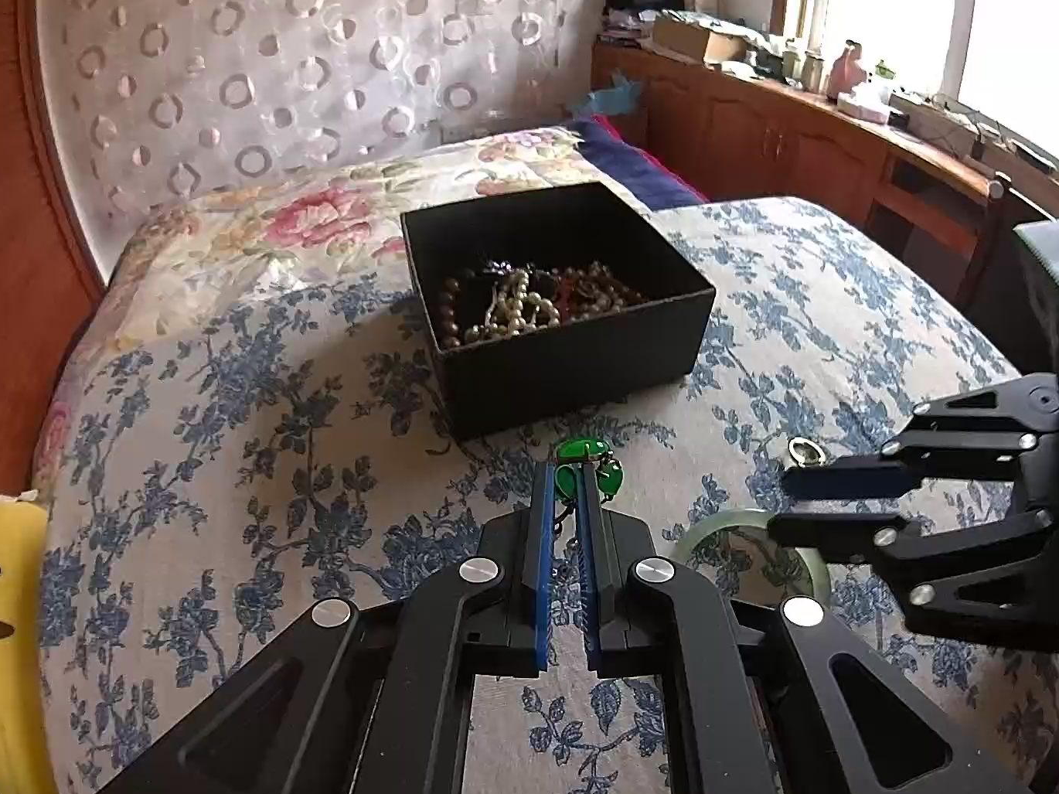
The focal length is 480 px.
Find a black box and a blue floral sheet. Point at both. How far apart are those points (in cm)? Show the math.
Black box: at (589, 361), depth ≈ 20.5 cm
Blue floral sheet: at (267, 459), depth ≈ 19.7 cm
Gap in the image plane ≈ 16.4 cm
Depth gap = 20.5 - 19.7 = 0.8 cm
Total distance = sqrt(gap in the image plane^2 + depth gap^2) = sqrt(16.4^2 + 0.8^2) = 16.4 cm
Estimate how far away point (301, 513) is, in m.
0.179
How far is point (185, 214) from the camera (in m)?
0.928
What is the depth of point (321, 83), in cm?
150.5
